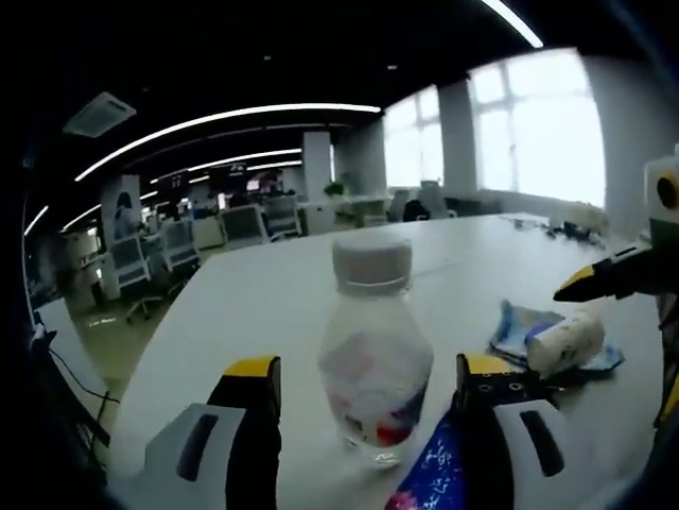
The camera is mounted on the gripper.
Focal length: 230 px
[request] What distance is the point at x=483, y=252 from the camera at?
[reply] It's 0.625m away.
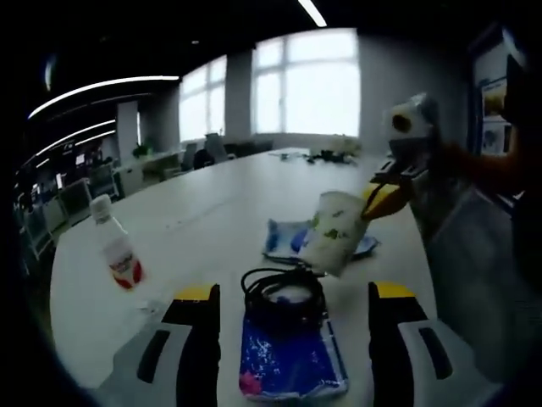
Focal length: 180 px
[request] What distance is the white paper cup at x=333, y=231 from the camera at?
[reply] It's 0.174m away.
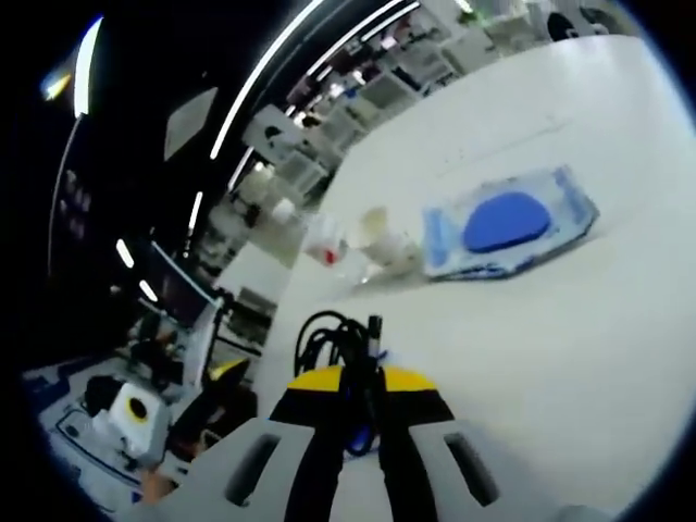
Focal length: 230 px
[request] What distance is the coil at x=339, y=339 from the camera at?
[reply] It's 0.136m away.
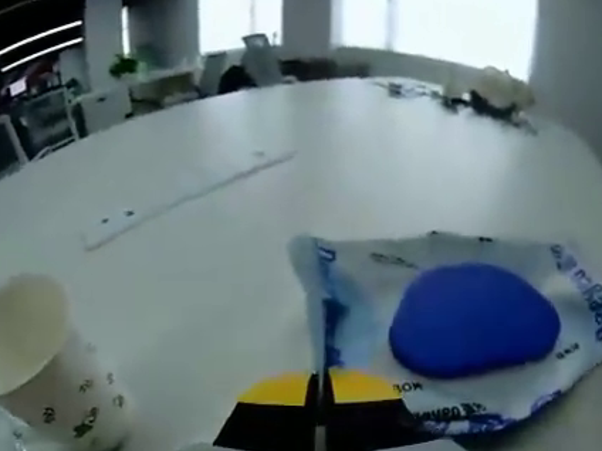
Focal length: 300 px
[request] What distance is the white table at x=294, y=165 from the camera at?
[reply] It's 0.387m away.
